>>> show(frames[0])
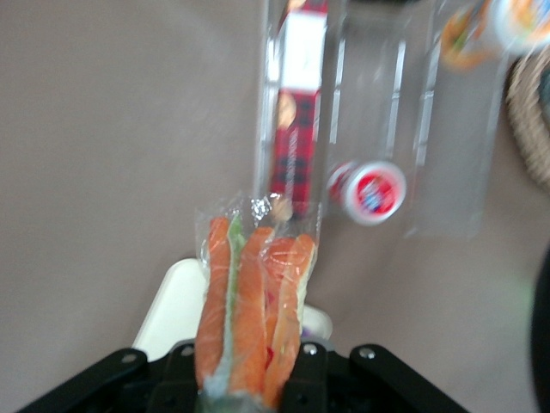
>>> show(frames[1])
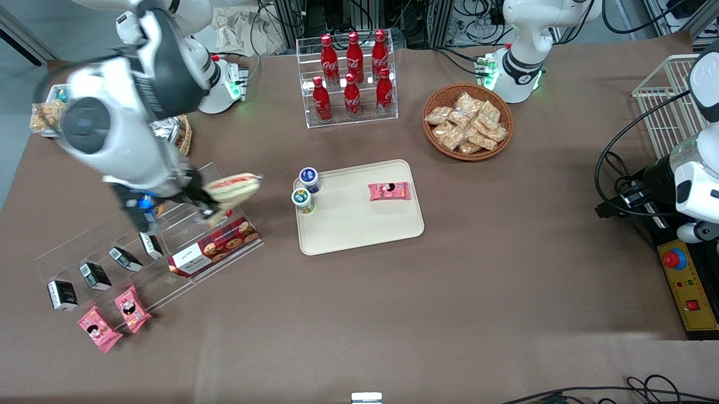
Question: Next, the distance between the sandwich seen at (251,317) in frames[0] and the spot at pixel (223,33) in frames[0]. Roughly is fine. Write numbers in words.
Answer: Four hundred twenty-six millimetres.

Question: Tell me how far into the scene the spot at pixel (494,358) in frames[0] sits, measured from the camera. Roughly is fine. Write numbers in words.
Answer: Five hundred seventy millimetres.

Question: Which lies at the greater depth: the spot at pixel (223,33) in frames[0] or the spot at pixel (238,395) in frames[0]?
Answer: The spot at pixel (223,33) in frames[0].

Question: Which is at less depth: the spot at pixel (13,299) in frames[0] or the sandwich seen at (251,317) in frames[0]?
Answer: The sandwich seen at (251,317) in frames[0].

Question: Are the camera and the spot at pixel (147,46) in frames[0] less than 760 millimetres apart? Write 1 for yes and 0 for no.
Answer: 1

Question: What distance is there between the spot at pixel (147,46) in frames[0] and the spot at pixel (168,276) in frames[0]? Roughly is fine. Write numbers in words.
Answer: Three hundred twenty millimetres.

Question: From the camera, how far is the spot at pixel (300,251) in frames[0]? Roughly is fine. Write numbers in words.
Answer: One hundred sixty-four millimetres.

